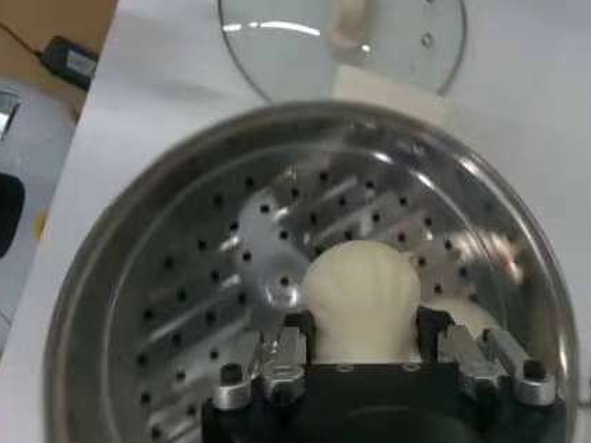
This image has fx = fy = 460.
Determine whether the spot at <489, 115> is positioned at a distance of less than 20 centimeters from the camera. Answer yes or no.
Answer: No
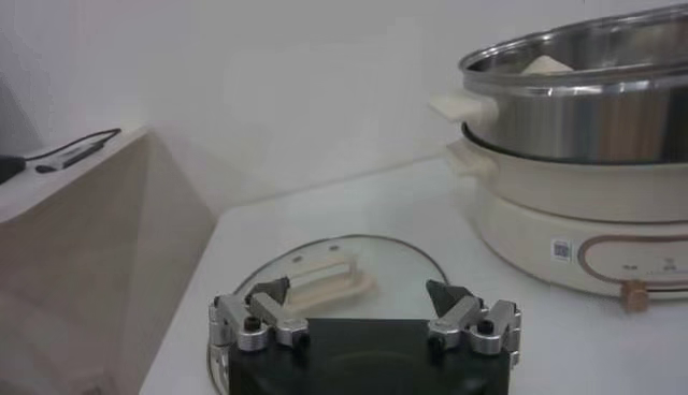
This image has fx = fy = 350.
Determine whether the spot at <576, 249> is positioned at a distance of less than 70 centimeters from the camera. Answer yes or no.
Answer: Yes
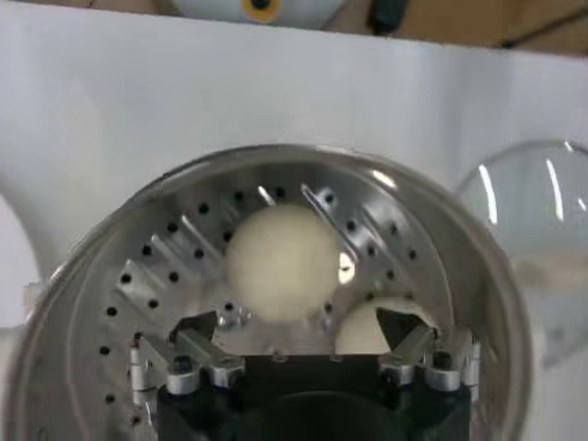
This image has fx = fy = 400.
Determine whether the spot at <382, 300> is positioned at a distance of less than 20 centimeters from the camera. Answer yes or no.
Answer: No
